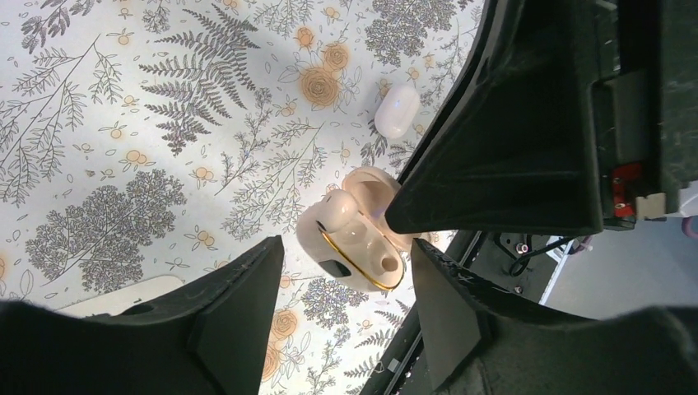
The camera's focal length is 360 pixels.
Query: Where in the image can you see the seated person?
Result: The camera can't see the seated person from here.
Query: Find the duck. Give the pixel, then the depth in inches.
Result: No duck in view, so I can't say.
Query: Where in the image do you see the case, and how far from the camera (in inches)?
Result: 355,243, 6 inches
